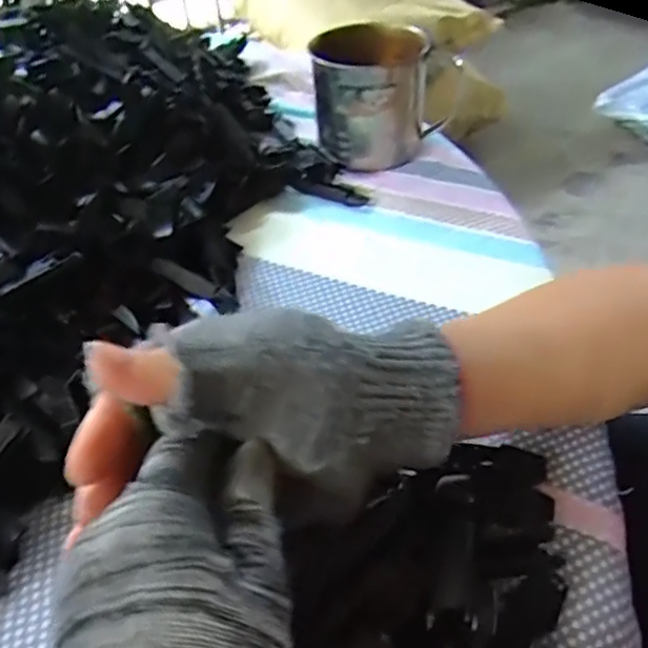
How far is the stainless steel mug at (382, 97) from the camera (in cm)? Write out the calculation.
Edges: (314, 102), (456, 102)
Actual size ~ 11.3 cm
Size in the image = 456 - 314 = 142 px
Focal length ~ 650 px
Depth = focal length * actual size / size in the image = 650 * 11.3 / 142 = 51.7 cm
